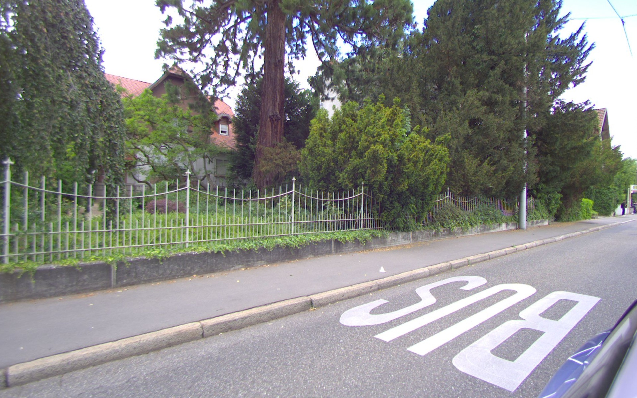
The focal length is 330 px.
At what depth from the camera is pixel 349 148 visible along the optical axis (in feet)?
30.4

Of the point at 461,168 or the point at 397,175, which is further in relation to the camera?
the point at 461,168

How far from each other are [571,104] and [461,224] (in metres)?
10.5

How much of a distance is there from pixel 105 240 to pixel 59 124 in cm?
201

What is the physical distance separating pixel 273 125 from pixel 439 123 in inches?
373

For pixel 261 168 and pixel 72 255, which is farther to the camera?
pixel 261 168

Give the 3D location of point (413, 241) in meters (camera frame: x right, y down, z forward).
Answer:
(2.94, 1.31, 9.73)

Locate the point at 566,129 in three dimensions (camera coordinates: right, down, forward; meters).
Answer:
(12.77, -3.22, 16.67)

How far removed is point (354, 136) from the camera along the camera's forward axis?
9.44 meters

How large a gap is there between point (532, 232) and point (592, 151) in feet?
35.9

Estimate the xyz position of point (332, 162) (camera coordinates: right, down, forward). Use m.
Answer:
(0.51, -0.87, 9.07)

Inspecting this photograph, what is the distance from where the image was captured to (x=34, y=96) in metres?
5.63

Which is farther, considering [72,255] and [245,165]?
[245,165]

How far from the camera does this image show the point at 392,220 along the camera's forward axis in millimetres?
9408

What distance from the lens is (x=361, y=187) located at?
8.76 meters

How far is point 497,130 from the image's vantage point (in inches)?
482

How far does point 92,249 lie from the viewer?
5555 mm

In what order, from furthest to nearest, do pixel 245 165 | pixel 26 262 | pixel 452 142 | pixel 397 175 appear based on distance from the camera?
pixel 245 165 → pixel 452 142 → pixel 397 175 → pixel 26 262

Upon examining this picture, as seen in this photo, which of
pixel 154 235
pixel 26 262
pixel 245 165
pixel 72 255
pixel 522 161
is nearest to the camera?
pixel 26 262

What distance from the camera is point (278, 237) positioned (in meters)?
6.75

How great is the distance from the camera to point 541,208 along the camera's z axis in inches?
695

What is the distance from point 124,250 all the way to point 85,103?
2883 millimetres

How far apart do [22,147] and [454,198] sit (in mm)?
11844
